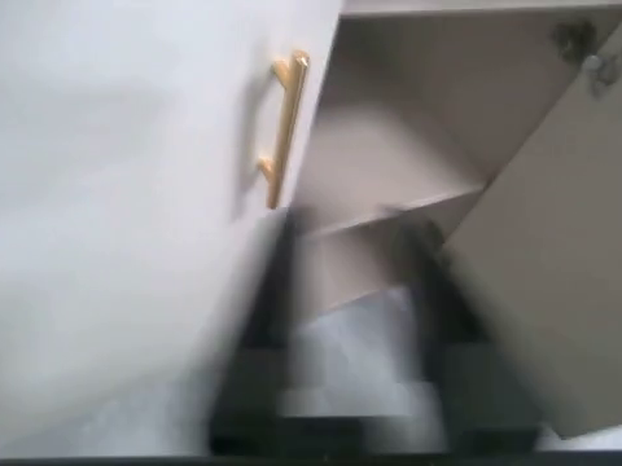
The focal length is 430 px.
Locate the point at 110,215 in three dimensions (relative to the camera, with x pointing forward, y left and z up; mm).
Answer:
(308, 145, 13)

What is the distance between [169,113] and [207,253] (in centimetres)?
18.4

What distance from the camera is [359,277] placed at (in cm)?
83.9

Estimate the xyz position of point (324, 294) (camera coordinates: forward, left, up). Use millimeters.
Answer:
(800, -26, -116)

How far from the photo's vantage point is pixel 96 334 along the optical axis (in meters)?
0.45

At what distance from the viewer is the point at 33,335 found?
1.277 feet

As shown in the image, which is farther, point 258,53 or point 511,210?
point 511,210

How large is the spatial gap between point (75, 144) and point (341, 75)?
61.1 centimetres

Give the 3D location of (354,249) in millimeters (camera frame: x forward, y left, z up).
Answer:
(867, -89, -33)

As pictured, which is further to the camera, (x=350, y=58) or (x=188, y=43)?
(x=350, y=58)

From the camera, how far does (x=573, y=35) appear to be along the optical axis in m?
0.50

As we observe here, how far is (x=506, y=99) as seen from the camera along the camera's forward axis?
0.61m

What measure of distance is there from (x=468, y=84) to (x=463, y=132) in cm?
7.5

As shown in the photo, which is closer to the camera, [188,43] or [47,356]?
[188,43]

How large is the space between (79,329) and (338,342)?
23.50 inches

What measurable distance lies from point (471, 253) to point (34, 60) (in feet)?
2.25

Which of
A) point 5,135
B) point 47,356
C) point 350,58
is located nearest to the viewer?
point 5,135

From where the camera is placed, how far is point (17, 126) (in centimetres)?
22.0

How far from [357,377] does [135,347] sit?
0.51m

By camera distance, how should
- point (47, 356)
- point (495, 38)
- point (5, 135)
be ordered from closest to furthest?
1. point (5, 135)
2. point (47, 356)
3. point (495, 38)

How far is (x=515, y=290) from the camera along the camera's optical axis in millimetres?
689

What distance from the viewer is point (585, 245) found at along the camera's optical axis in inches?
22.32

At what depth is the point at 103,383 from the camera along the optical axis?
1.909ft
